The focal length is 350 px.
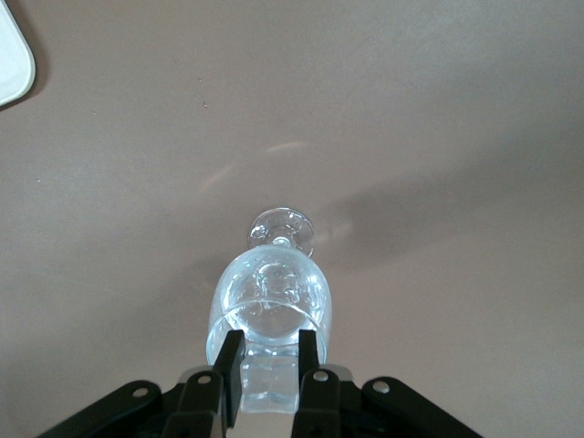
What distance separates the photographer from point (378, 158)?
0.35 m

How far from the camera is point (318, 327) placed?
0.18 meters

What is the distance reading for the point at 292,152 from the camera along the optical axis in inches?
13.83

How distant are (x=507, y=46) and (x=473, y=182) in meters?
0.13

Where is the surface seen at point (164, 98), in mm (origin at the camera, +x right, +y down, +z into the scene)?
(-126, -119, 342)

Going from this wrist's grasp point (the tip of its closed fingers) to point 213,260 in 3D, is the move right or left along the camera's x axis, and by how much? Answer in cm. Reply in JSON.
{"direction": "left", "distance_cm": 7.6}

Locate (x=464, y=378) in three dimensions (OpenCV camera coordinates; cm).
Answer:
(19.9, 18.5, 41.1)

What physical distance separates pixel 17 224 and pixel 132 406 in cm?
37.6

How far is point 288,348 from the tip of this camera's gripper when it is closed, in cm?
1.6

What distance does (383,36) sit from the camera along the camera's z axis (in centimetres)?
32.3

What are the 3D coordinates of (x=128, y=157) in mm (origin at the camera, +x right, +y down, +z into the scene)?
(-169, -64, 357)

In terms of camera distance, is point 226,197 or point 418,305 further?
point 418,305

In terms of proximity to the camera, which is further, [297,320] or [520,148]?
[520,148]

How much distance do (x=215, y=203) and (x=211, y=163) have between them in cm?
4.1

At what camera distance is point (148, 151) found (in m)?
0.35

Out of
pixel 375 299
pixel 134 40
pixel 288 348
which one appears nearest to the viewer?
pixel 288 348

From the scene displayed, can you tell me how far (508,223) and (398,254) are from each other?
0.384 feet

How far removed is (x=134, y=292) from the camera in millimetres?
394

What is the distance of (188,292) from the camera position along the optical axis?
39.2 centimetres

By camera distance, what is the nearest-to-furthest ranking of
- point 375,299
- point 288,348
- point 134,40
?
point 288,348, point 134,40, point 375,299

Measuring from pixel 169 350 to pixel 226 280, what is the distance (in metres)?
0.28

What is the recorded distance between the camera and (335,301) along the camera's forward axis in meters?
0.39

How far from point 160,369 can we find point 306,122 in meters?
0.33

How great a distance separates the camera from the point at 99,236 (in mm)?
378

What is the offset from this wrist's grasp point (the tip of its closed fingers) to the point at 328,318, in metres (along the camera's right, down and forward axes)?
(0.030, -0.006, 0.030)

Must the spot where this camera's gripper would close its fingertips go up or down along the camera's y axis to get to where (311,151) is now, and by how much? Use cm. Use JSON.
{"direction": "up", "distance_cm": 12.9}

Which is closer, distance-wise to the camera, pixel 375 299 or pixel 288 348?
pixel 288 348
